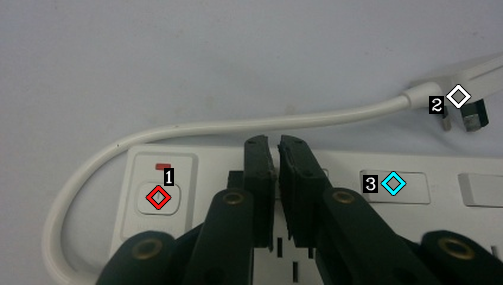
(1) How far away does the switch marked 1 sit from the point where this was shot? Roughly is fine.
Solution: Somewhere near 11 centimeters.
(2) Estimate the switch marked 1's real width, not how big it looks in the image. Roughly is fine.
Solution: roughly 2 centimeters
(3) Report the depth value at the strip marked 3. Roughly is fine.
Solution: 11 centimeters.
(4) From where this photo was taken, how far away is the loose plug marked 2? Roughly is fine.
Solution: It's 12 centimeters away.
